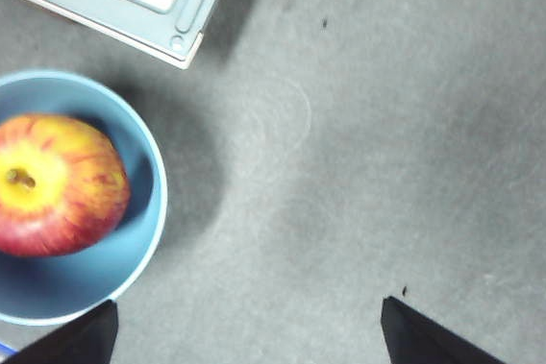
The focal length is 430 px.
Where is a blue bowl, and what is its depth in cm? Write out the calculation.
Position in the image: (16, 290)
Edges: (50, 71), (50, 324)
Size in pixels = 324 − 71 = 253 px
Actual size ≈ 12.2 cm
Depth = focal length × actual size / size in pixels = 430 × 12.2 / 253 = 20.7 cm
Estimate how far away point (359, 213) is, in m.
0.259
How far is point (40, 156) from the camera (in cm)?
19.8
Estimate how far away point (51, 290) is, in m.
0.233
